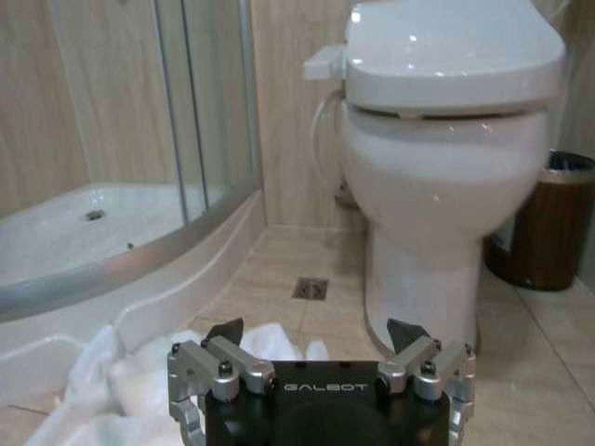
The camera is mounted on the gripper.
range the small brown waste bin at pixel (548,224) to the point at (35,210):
174.3 cm
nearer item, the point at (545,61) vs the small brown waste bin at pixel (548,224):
the point at (545,61)
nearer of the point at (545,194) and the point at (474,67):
the point at (474,67)
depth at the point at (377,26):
61.9 cm
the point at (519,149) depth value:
41.6 cm
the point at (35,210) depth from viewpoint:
119.0 cm
